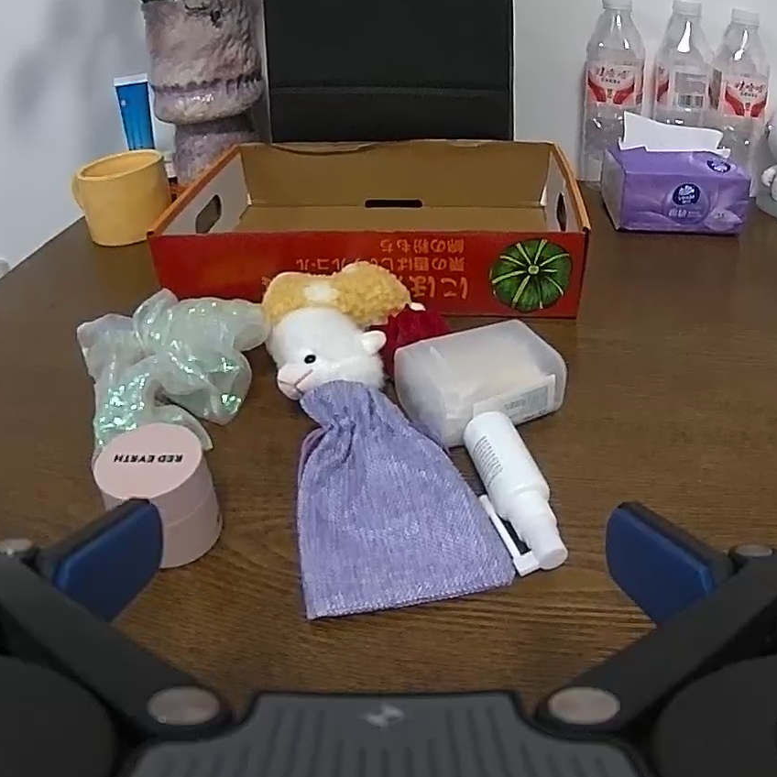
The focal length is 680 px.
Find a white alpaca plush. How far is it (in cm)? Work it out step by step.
Location: (317, 347)
Endpoints: (272, 357), (384, 343)
Apparent size = sqrt((384 - 272)**2 + (357 - 343)**2) = 113 px
Actual size ~ 6.8 cm
Distance from the camera = focal length * actual size / apparent size = 680 * 6.8 / 113 = 40.9 cm
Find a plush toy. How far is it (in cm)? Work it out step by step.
Location: (367, 293)
Endpoints: (265, 294), (409, 294)
Apparent size = 409 - 265 = 144 px
Actual size ~ 9.8 cm
Distance from the camera = focal length * actual size / apparent size = 680 * 9.8 / 144 = 46.3 cm
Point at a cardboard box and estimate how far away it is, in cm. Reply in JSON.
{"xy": [475, 260], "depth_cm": 48.3}
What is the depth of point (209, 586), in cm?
31.0
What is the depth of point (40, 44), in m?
0.839
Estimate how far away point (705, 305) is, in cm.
51.6
